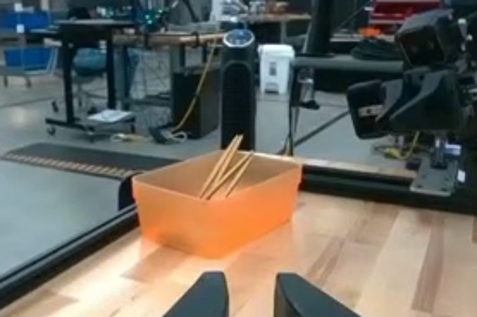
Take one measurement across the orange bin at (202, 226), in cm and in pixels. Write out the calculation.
True size ~ 19.8 cm
Opposite edges: (142, 225), (301, 180)
Apparent size = sqrt((301 - 142)**2 + (225 - 180)**2) = 165 px
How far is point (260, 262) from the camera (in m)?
0.571
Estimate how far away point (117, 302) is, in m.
0.492
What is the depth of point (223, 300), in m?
0.091
